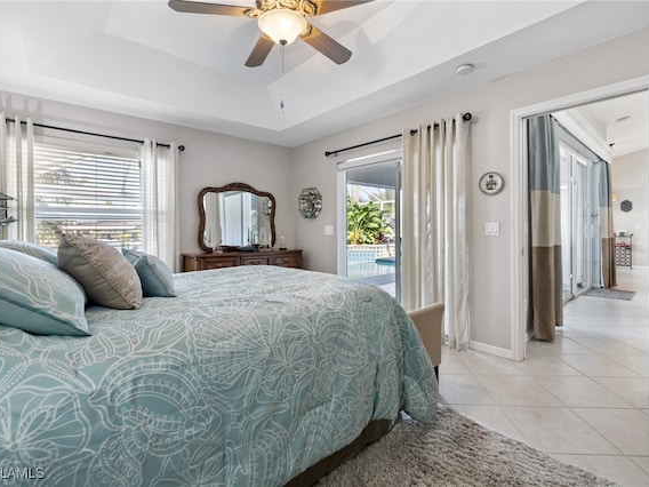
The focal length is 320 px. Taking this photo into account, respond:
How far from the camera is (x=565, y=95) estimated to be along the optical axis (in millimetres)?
2454

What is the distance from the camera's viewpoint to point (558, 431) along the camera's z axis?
1777 millimetres

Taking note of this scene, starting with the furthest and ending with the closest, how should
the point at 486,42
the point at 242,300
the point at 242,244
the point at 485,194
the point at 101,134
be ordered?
the point at 242,244, the point at 101,134, the point at 485,194, the point at 486,42, the point at 242,300

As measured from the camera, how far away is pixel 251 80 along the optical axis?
365cm

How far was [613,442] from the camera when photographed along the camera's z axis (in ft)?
5.48

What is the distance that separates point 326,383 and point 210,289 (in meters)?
0.81

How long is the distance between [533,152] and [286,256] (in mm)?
3198

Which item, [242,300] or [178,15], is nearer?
[242,300]

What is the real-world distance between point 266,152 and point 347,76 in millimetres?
1958

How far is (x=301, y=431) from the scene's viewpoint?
1246 millimetres

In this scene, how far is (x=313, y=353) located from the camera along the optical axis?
132cm

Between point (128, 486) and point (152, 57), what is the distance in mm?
3411

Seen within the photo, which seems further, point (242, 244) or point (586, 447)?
point (242, 244)

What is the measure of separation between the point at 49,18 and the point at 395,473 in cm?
373

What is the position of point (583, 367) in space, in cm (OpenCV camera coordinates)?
(214, 102, 262)

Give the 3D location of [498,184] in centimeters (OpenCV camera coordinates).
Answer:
(156, -52, 285)

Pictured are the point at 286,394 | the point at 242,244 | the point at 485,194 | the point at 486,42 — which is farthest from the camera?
the point at 242,244

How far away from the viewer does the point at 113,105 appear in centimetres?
336

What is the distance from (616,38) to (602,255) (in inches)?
205

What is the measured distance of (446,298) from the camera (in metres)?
3.18

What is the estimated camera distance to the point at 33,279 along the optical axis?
3.22 feet

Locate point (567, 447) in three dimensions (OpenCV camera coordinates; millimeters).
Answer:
(1260, 1058, 1643)
